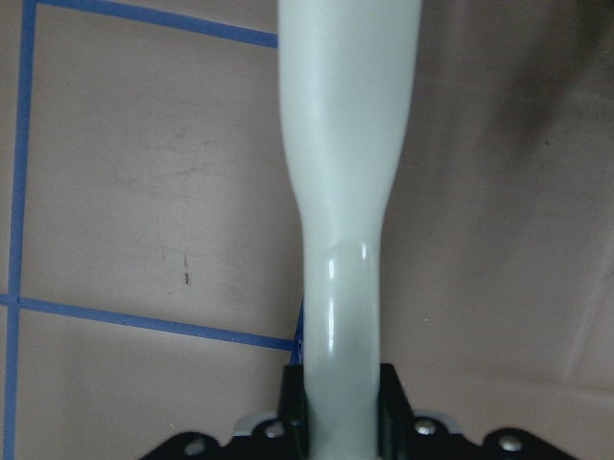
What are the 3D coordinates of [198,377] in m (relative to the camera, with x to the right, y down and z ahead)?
(-0.097, 0.127, 0.389)

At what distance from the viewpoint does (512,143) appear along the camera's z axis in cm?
35.0

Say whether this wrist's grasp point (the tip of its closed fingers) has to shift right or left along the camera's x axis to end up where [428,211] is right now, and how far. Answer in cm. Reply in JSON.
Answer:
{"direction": "right", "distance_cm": 8.4}

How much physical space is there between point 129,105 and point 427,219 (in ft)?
0.822

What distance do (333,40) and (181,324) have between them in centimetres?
31.1

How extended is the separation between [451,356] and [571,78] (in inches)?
9.61

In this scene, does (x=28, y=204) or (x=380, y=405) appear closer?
(x=380, y=405)

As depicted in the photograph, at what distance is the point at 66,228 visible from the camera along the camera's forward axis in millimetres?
359

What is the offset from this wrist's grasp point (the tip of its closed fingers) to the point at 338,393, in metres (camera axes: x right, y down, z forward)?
(-0.004, -0.010, -0.029)

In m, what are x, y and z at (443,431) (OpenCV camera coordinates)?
(0.034, 0.050, 0.112)

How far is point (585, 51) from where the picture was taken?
0.337m

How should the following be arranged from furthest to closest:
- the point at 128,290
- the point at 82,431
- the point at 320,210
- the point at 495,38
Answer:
the point at 82,431
the point at 128,290
the point at 495,38
the point at 320,210

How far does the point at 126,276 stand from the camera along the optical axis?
1.209 feet

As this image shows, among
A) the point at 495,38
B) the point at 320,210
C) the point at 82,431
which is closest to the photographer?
the point at 320,210

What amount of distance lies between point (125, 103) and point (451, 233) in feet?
0.908

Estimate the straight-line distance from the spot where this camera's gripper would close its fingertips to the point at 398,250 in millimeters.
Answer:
220

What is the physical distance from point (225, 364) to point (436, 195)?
229 millimetres

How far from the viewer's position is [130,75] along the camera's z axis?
336mm

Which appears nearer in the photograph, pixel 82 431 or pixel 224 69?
pixel 224 69

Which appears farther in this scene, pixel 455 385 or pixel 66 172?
pixel 455 385

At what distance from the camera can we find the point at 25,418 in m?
0.395

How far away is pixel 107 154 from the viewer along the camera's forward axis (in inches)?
13.69

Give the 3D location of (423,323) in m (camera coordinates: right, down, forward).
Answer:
(0.098, 0.078, 0.381)

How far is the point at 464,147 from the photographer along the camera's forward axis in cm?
35.1

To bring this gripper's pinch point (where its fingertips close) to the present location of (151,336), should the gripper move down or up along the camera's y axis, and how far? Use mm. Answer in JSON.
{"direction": "down", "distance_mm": 32}

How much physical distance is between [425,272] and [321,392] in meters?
0.257

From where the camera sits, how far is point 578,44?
0.336 m
